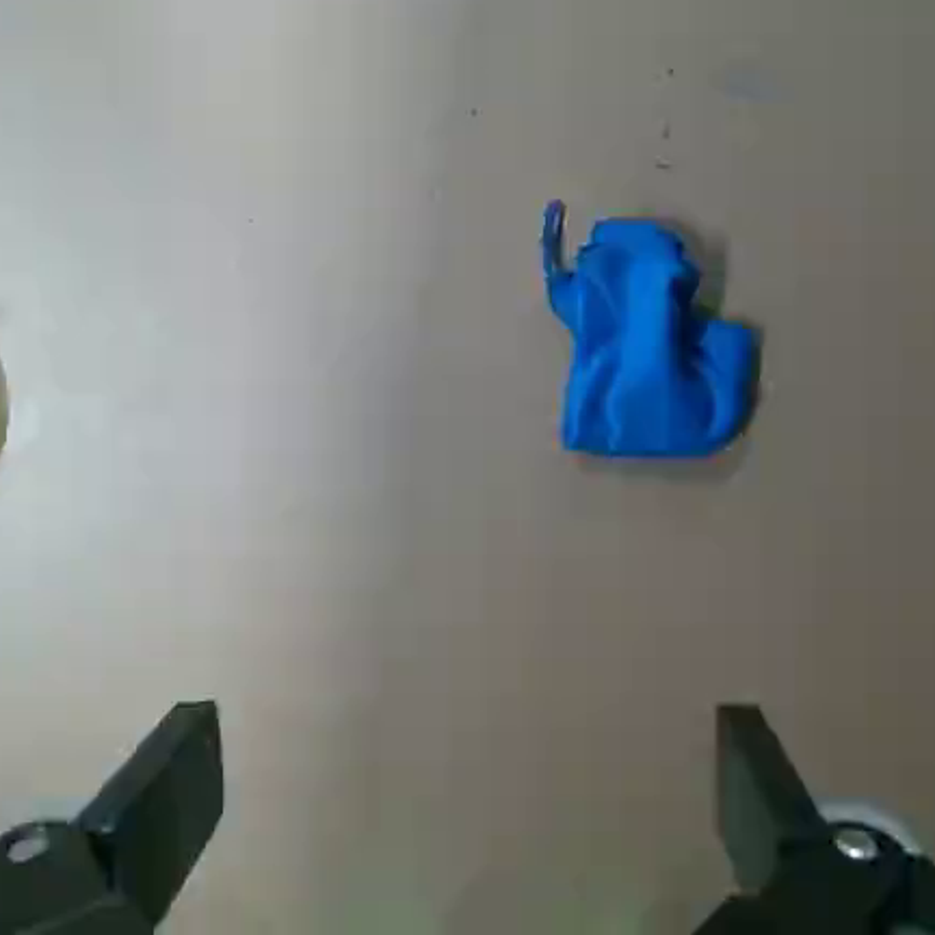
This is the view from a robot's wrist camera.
In my own camera frame, to point at the blue cloth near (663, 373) I have to go up.
Projected onto the approach axis, the distance from the fingertips to the blue cloth comes to 0.356 metres.
To grasp the blue cloth, the jaws have to slide right.
